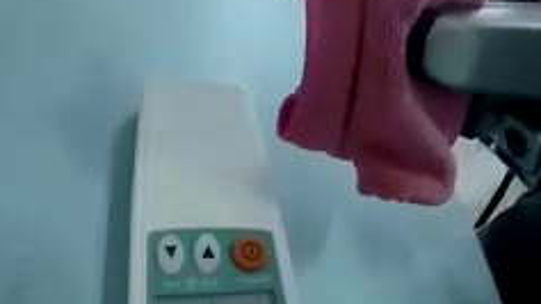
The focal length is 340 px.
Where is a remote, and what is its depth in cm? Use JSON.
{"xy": [208, 284], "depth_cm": 10.0}
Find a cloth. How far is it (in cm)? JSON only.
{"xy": [382, 8], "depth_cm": 8.7}
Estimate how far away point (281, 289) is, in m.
0.10
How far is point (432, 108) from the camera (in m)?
0.11
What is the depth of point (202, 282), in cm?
10.1
